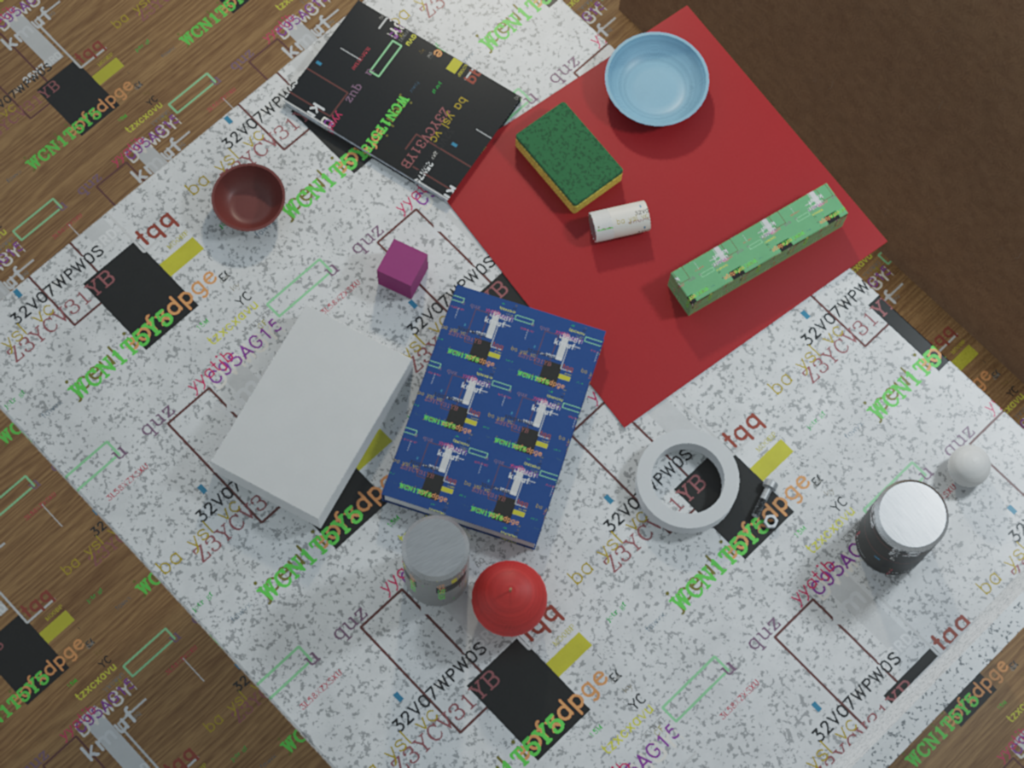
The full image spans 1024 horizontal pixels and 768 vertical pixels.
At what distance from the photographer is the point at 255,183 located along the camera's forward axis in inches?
85.75

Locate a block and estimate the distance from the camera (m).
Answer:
[402,269], 2.115 m

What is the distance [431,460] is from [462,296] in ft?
0.601

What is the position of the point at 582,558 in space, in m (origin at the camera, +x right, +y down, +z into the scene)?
(0.073, 0.180, 2.063)

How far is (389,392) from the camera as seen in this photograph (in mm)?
2075

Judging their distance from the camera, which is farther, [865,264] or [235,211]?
[865,264]

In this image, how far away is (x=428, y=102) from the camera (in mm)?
2210

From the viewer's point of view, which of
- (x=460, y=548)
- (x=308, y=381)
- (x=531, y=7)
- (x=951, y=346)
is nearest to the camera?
(x=460, y=548)

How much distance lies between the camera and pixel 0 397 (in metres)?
2.102

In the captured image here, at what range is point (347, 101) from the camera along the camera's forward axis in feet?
7.245

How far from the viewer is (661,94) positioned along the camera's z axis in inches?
87.63

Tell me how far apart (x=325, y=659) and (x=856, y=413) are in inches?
24.16

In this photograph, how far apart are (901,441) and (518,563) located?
435 millimetres

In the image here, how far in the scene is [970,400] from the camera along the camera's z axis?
2.128 metres

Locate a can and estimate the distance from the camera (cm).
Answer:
[436,560], 193.4 cm

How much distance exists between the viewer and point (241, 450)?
2.052 meters

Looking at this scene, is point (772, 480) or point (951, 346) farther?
point (951, 346)

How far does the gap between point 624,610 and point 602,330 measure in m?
0.296

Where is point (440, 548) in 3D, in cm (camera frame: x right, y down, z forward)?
(-6.9, 15.9, 193.8)
